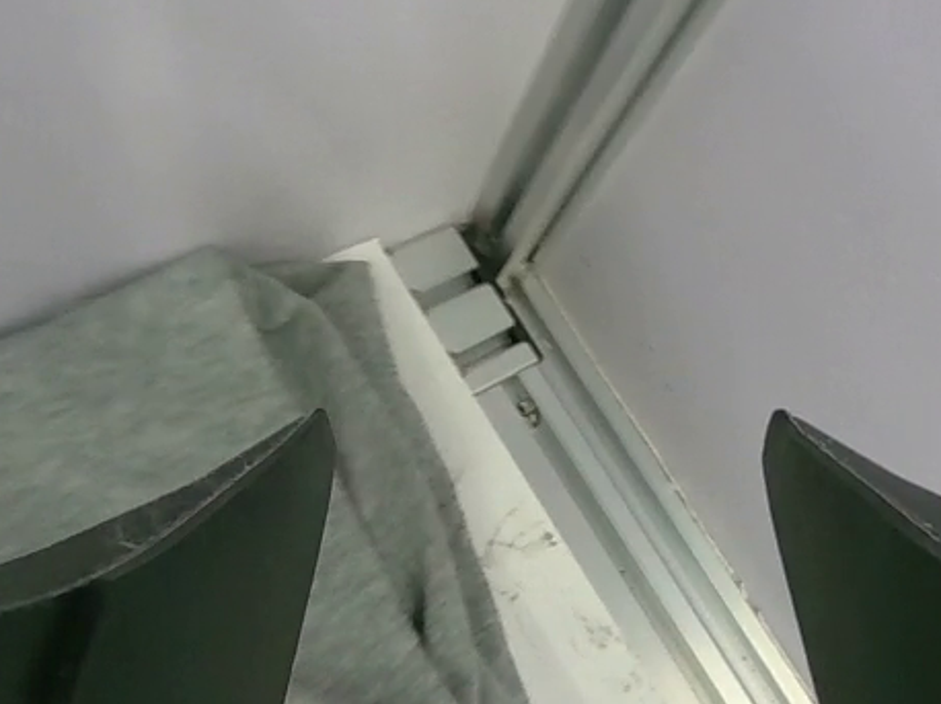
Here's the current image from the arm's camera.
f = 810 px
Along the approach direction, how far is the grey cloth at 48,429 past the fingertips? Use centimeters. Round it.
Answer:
6 centimeters along the approach axis.
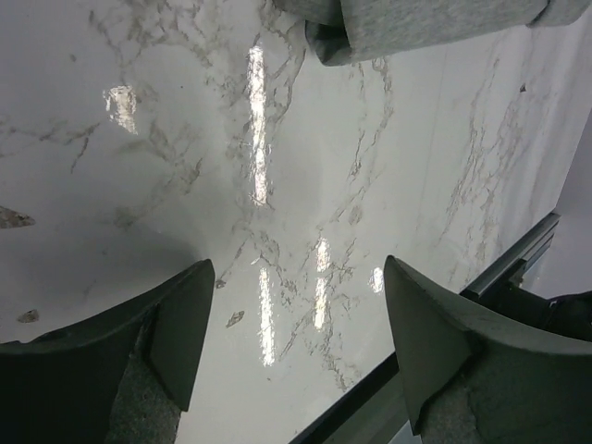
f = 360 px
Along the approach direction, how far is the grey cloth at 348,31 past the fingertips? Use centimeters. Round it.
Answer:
6 centimeters along the approach axis.
